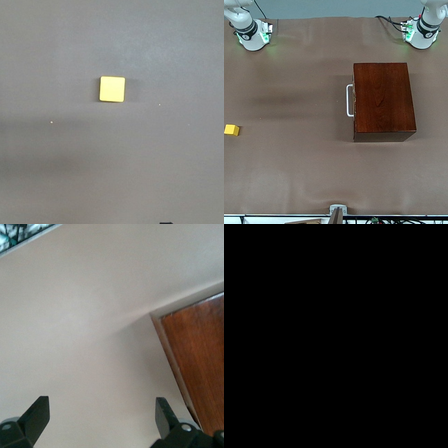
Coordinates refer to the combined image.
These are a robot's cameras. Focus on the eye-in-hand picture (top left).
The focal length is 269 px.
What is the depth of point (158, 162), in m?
0.621
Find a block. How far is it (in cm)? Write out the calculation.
Location: (112, 88)
Endpoints: (99, 89), (124, 89)
Apparent size = 124 - 99 = 25 px
Real size ≈ 5.3 cm
Depth = focal length * real size / apparent size = 269 * 5.3 / 25 = 57.0 cm
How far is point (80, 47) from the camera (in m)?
0.578
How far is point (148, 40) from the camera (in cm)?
57.2
